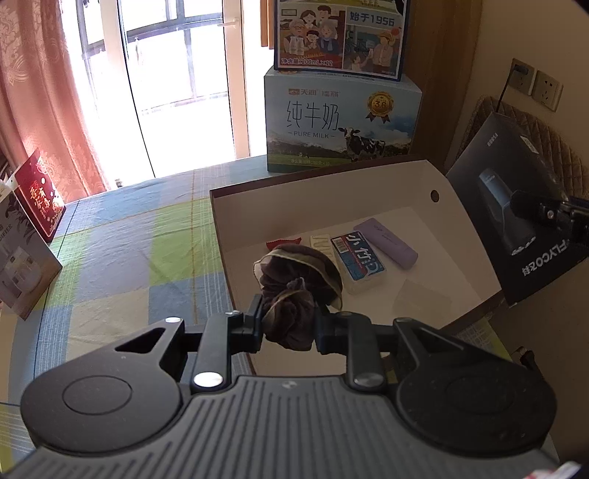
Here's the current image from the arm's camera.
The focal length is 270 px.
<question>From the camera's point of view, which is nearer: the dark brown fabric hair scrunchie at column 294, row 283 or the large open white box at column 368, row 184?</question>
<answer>The dark brown fabric hair scrunchie.</answer>
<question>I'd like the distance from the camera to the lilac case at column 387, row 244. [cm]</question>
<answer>39.1 cm.</answer>
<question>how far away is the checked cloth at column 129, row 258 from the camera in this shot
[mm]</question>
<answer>393 mm.</answer>
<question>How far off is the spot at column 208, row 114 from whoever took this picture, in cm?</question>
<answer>145.6 cm.</answer>
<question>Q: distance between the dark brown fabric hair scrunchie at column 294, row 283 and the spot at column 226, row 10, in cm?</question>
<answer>151.2 cm.</answer>
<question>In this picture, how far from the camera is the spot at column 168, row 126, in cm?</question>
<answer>140.5 cm.</answer>
